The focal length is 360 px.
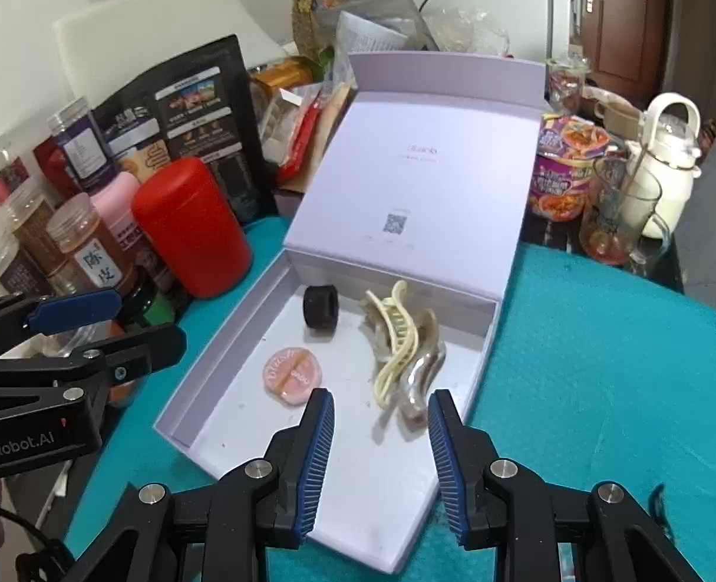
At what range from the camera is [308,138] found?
427mm

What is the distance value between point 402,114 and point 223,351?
12.27 inches

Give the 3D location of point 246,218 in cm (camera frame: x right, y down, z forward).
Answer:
(-15.5, -10.0, 47.7)

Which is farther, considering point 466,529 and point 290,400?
point 290,400

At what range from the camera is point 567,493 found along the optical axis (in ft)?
0.220

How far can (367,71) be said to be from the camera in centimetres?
37.4

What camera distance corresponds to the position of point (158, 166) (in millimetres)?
397

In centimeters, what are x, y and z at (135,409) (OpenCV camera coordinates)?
(-25.4, 13.0, 33.8)

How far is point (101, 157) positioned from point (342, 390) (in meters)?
0.385

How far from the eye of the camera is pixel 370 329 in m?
0.351

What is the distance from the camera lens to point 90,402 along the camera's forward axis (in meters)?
0.082

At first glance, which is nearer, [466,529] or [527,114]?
[466,529]

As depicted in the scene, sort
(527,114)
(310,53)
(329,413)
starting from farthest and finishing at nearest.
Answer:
(310,53)
(527,114)
(329,413)

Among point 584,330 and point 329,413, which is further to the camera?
point 584,330

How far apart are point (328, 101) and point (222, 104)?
0.137 meters

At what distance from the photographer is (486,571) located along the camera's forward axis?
19.3cm

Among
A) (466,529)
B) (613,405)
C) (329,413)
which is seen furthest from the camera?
(613,405)

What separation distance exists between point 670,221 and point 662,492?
0.341m

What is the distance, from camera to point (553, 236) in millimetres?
406

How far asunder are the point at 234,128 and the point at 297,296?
22.0 cm

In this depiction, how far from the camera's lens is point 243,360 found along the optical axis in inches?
13.74

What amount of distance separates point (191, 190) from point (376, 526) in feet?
1.167

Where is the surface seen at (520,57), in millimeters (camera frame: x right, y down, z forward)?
(402, -602, 716)
